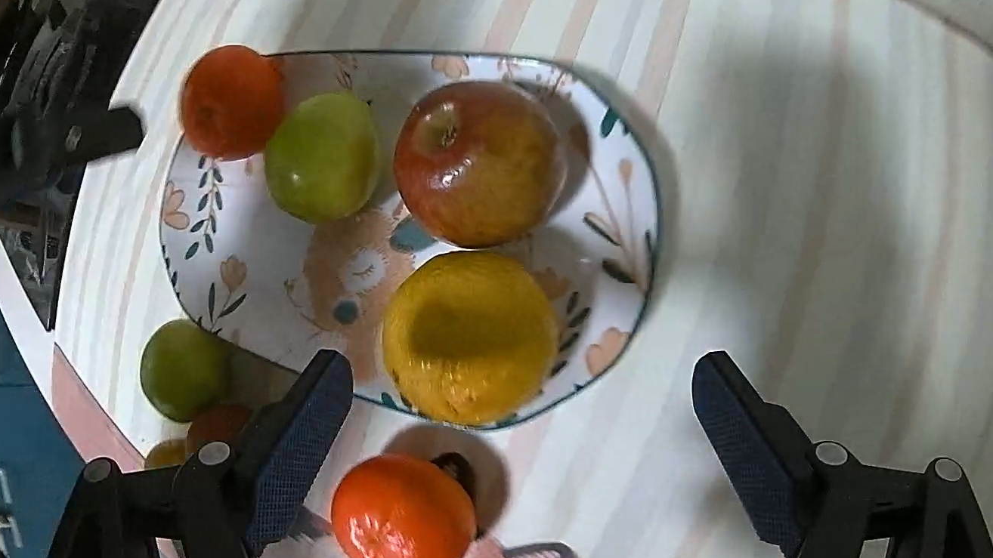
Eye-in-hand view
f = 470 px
Carrying the green apple seen at (320,160) to the yellow lemon seen at (471,327) means a horizontal move to the right in the frame.
In image terms, the vertical direction the green apple seen at (320,160) must move to reach the yellow lemon seen at (471,327) is down.
